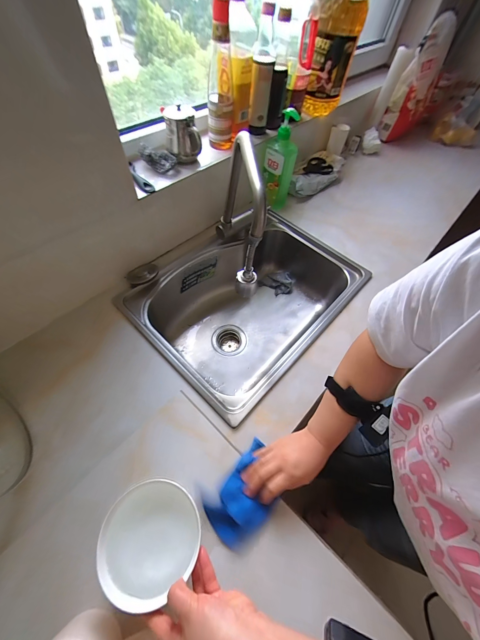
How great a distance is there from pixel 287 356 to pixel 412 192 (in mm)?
984

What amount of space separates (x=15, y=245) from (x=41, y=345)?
0.220 metres

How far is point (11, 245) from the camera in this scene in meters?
0.524

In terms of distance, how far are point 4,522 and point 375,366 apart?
2.090 ft

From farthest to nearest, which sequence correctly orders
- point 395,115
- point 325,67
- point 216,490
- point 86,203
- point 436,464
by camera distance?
point 395,115 → point 325,67 → point 86,203 → point 216,490 → point 436,464

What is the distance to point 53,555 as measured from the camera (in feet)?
1.255

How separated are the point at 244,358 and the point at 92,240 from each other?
52.1 cm

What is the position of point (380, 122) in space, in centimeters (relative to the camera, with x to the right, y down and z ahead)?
(62.3, -87.8, 111.0)

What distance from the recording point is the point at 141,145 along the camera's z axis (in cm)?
60.2

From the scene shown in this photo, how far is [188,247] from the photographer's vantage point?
2.474 ft

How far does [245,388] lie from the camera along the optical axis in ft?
2.411

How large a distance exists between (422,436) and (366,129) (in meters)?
1.288

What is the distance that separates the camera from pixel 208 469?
438 mm

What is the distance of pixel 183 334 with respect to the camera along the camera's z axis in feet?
2.679

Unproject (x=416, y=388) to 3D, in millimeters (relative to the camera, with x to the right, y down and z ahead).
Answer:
(187, 72, 264)

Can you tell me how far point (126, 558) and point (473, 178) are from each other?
1705mm

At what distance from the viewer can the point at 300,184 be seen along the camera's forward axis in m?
0.863

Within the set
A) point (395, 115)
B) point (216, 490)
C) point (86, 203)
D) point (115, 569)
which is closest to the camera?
point (115, 569)

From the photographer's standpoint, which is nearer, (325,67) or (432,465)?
(432,465)

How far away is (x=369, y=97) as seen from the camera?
3.279ft

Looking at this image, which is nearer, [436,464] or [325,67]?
[436,464]

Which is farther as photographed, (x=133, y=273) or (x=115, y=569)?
(x=133, y=273)

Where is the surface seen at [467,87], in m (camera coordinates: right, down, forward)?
(1.122, -1.147, 1.233)
